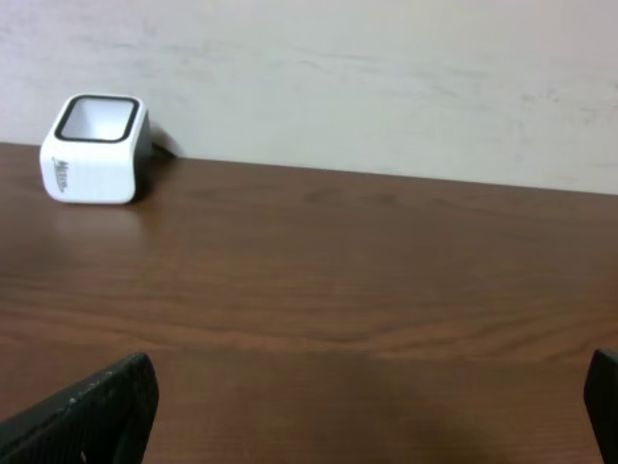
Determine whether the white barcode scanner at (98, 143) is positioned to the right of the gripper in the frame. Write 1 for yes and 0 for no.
0
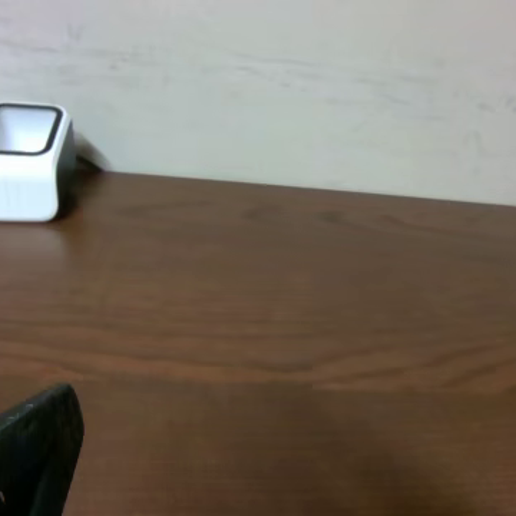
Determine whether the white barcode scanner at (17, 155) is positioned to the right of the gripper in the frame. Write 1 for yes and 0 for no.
0
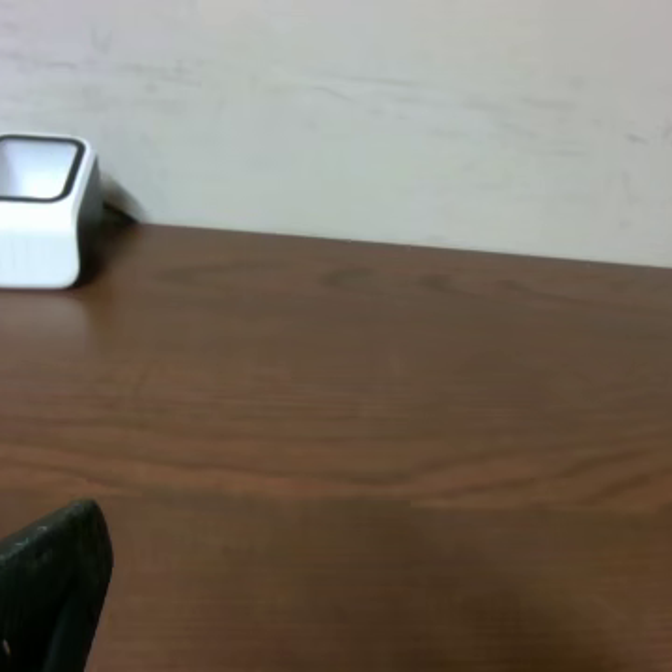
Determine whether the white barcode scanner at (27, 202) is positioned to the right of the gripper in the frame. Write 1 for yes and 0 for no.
0
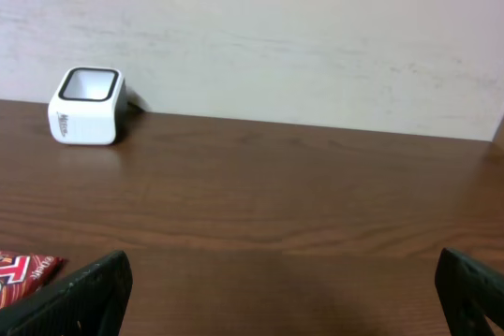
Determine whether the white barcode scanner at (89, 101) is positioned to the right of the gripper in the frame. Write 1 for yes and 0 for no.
0
